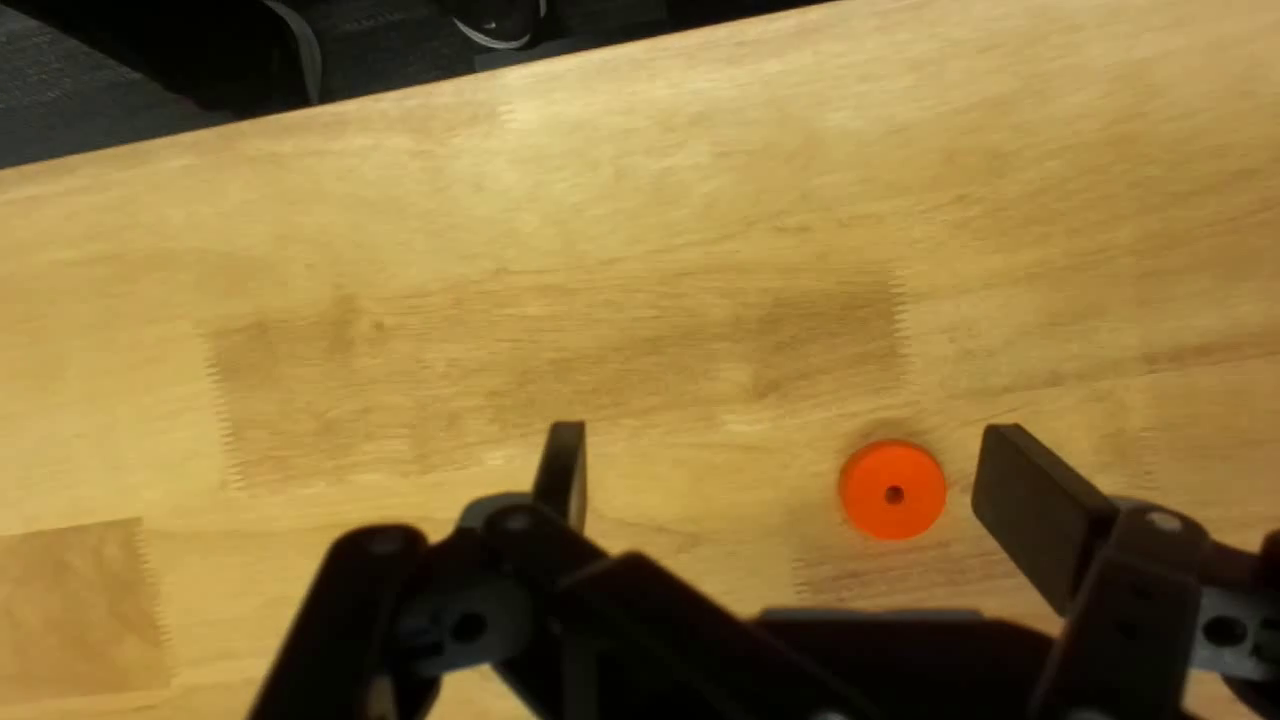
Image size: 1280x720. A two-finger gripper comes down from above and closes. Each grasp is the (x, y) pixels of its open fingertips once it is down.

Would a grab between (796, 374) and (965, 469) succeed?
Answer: No

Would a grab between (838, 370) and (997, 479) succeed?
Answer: No

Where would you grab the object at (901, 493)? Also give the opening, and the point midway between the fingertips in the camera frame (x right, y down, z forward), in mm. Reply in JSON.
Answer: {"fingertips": [[826, 531], [956, 440]], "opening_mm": 59, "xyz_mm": [92, 46, 274]}

